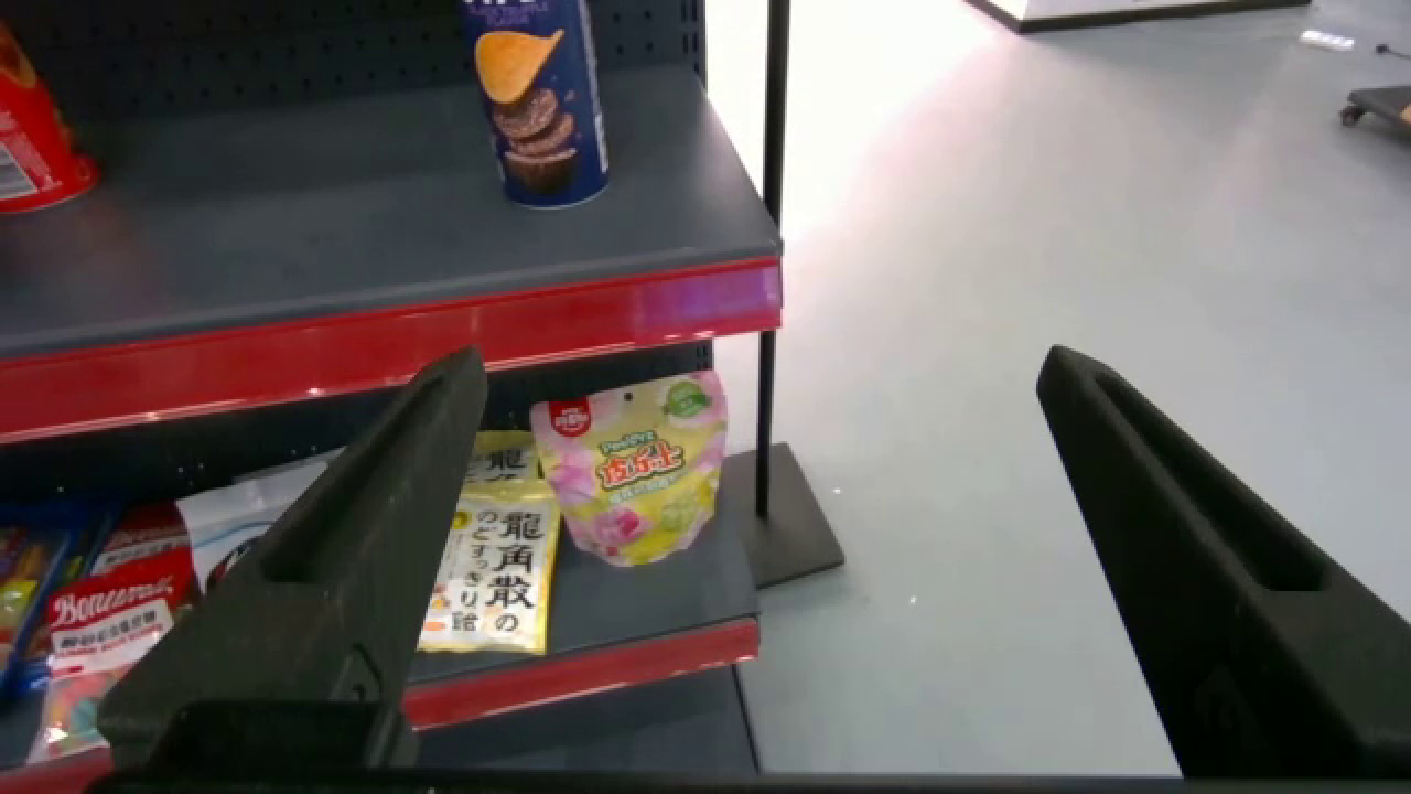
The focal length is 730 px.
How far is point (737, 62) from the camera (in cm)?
271.7
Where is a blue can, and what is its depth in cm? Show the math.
Position in the image: (556, 54)
Endpoints: (486, 107), (595, 91)
Apparent span = sqrt((595 - 486)^2 + (107 - 91)^2) = 110 px
Real span ≈ 6.1 cm
Depth = focal length * real span / apparent span = 730 * 6.1 / 110 = 40.5 cm
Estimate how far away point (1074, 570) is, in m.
1.390
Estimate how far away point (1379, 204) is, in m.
2.226
